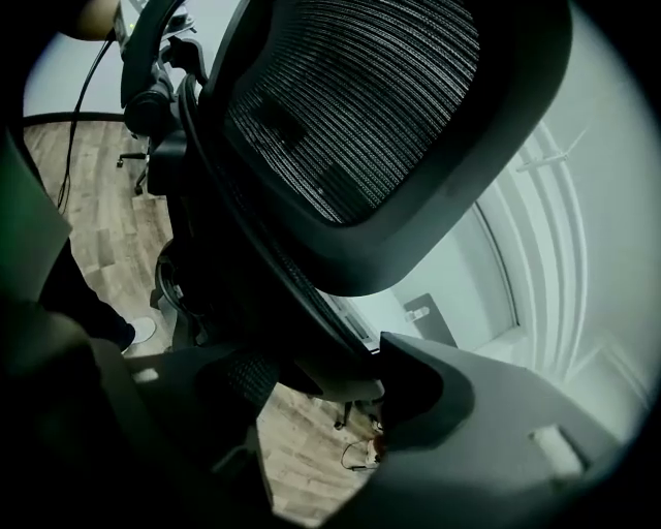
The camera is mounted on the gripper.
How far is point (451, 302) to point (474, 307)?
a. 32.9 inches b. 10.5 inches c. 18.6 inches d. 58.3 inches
b

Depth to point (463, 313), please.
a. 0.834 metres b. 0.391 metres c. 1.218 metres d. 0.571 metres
c

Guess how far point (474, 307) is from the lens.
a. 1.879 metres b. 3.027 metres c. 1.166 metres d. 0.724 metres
c

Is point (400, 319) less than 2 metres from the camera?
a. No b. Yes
b

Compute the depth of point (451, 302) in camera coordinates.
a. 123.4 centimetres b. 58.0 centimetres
a

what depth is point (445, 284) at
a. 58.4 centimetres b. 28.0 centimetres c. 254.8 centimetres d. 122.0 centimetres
d

